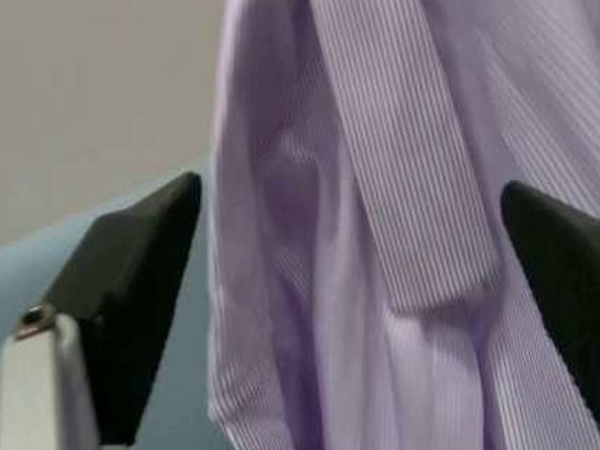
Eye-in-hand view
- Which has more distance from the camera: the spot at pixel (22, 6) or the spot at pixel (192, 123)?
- the spot at pixel (192, 123)
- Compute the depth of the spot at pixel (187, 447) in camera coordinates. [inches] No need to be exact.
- 22 inches
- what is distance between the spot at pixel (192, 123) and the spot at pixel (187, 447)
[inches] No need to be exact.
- 15 inches
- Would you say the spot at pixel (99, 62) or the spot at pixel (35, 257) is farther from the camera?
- the spot at pixel (99, 62)
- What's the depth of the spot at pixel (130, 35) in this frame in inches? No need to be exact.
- 28 inches
